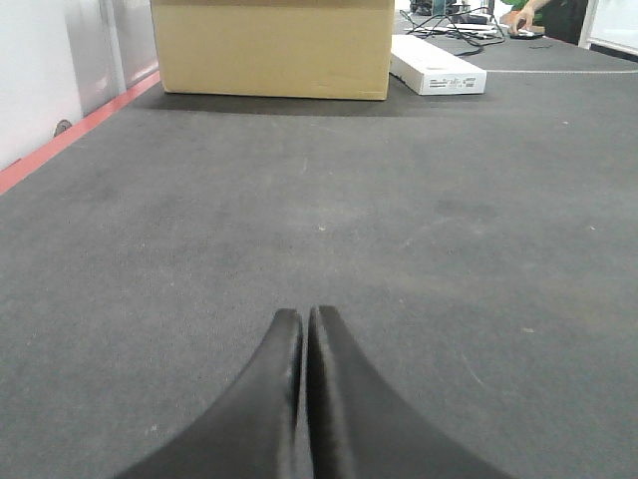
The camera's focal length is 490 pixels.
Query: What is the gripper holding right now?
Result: The gripper isn't holding anything.
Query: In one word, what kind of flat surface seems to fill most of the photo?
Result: Table
Query: At what distance from the camera does pixel (164, 463) appear in mm? Answer in JSON.
Result: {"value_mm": 59}
Query: Tell me the distance between the camera and the flat white box at (438, 73). In mm, please. Answer in JSON.
Result: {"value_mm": 1022}
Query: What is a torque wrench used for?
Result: Tightening bolts to a set torque
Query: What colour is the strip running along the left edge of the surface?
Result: The strip is red.
Query: Does the spot at (450, 248) appear deeper in the image than the large cardboard box at (273, 49)? Answer in JSON.
Result: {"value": false}
